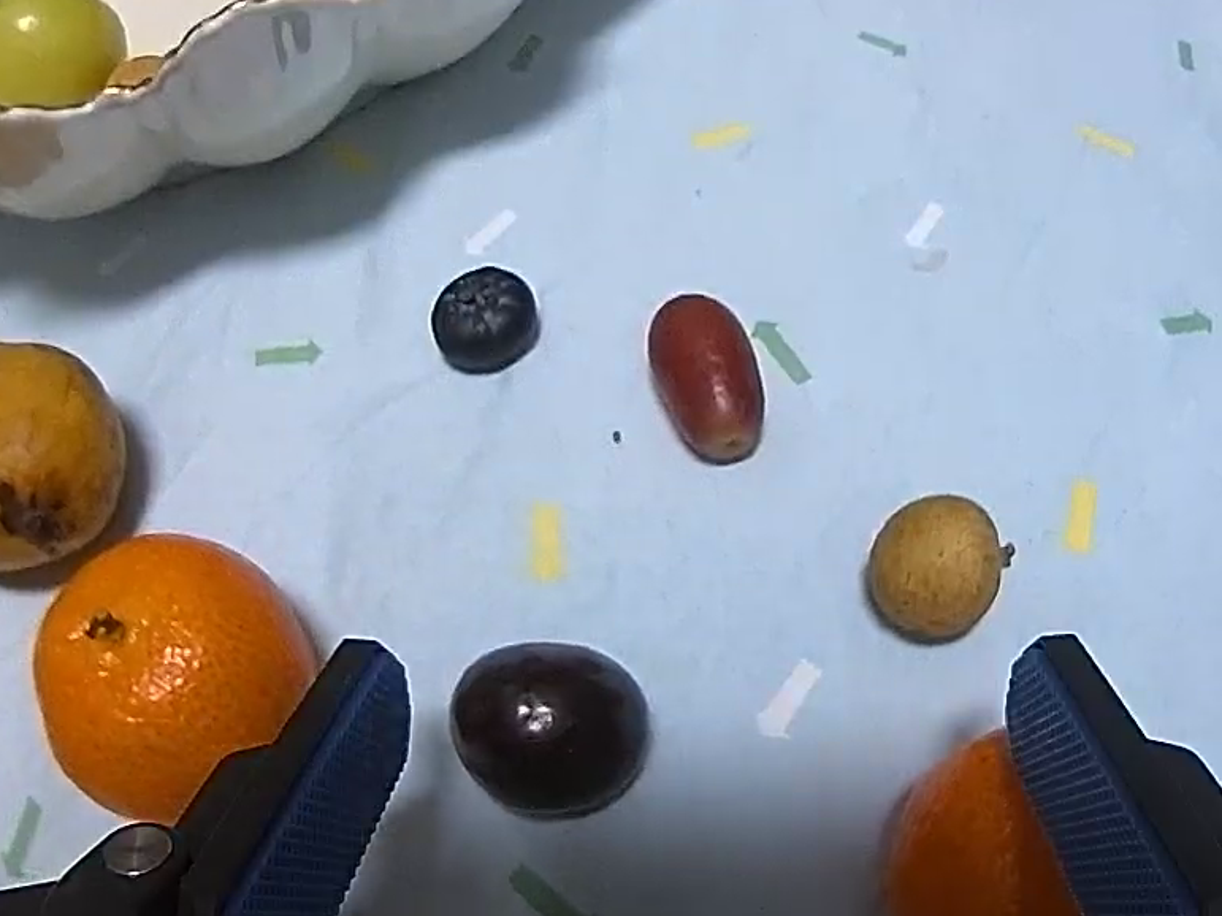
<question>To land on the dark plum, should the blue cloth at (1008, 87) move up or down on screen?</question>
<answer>Down</answer>
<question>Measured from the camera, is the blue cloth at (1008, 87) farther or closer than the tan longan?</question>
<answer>Farther</answer>
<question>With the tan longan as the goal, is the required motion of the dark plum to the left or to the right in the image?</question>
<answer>Right</answer>
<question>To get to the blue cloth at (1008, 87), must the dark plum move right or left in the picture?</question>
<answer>Right</answer>
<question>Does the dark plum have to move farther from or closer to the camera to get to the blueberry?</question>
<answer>Farther</answer>
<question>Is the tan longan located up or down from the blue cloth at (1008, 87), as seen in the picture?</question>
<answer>Down</answer>
